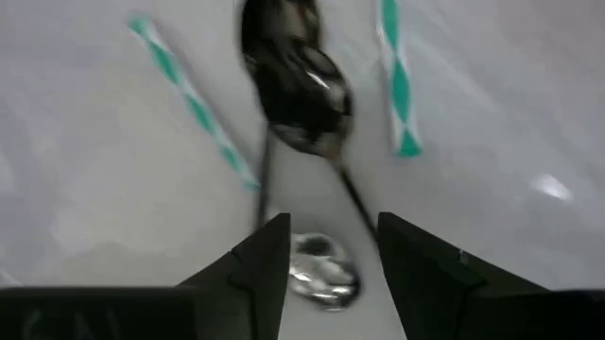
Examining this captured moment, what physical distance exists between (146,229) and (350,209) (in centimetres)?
11.9

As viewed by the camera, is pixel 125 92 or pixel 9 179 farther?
pixel 9 179

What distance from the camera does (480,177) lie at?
0.135 metres

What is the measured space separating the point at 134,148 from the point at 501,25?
18.7 centimetres

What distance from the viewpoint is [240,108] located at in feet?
0.500

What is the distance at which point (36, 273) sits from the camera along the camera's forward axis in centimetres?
20.4

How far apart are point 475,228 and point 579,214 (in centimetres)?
4.1

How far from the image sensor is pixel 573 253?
132 millimetres

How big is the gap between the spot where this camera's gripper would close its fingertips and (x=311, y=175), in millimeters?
46

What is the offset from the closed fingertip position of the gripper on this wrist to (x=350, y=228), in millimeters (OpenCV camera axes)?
(13, 10, 42)

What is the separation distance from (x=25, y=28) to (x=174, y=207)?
0.428 ft

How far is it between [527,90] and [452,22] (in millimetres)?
42

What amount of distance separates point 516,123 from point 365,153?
64mm

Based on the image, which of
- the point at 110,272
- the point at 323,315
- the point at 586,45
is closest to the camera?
the point at 586,45

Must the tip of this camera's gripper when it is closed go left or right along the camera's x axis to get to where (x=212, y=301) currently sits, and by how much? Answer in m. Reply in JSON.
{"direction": "left", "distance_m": 0.022}

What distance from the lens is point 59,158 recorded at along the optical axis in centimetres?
18.2

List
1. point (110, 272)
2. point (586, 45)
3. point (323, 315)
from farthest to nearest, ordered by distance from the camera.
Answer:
point (110, 272)
point (323, 315)
point (586, 45)

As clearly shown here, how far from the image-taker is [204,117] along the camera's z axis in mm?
156

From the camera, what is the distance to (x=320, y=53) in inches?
5.26

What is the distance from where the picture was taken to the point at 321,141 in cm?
14.0

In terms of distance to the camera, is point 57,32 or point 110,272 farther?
point 110,272

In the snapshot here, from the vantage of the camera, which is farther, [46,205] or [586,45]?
[46,205]

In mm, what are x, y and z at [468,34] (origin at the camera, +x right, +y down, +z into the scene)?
(68, -57, 125)

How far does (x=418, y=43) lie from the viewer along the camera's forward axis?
130 mm

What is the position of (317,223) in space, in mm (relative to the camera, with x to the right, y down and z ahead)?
(7, 26, 154)

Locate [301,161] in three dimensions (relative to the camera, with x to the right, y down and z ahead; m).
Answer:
(-0.001, -0.005, 0.151)

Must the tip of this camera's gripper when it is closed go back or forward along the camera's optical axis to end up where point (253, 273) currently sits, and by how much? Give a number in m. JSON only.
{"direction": "back", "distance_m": 0.047}
